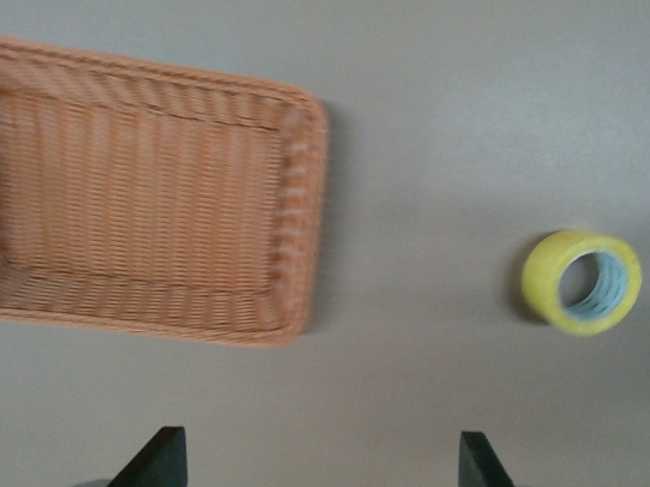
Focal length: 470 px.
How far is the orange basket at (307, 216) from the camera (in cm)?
42.8
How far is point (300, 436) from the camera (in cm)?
55.3
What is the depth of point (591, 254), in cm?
52.6
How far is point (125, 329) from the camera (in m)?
0.444
